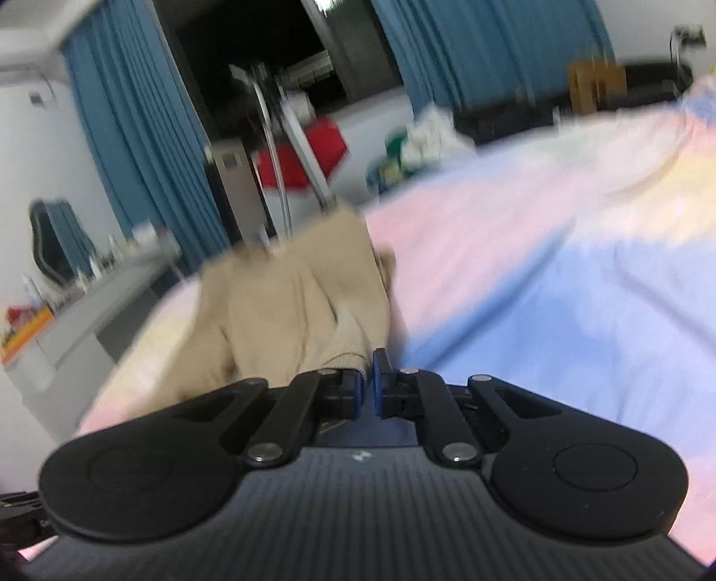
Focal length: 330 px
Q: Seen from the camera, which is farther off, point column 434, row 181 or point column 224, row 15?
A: point column 224, row 15
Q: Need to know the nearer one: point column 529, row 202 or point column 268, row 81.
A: point column 529, row 202
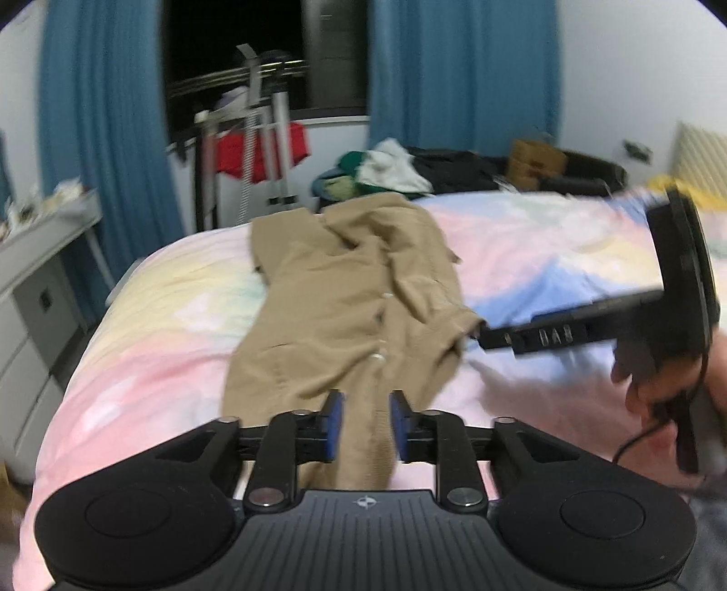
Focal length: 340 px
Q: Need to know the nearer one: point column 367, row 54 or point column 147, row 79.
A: point column 147, row 79
